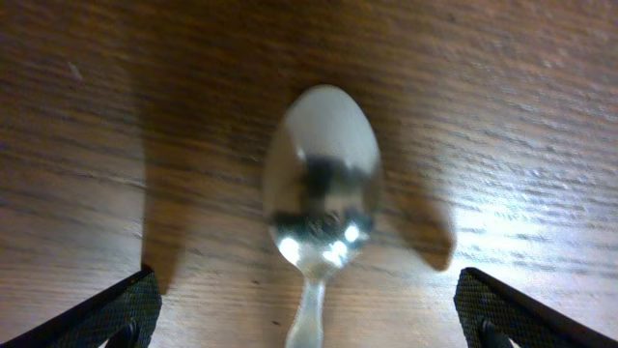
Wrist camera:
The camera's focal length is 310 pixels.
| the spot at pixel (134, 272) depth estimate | 9 cm |
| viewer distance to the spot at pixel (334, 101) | 7 cm |
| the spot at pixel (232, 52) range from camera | 7 cm |
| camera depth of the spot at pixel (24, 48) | 6 cm |
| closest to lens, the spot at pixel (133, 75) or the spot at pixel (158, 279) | the spot at pixel (133, 75) |
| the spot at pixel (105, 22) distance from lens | 6 cm |
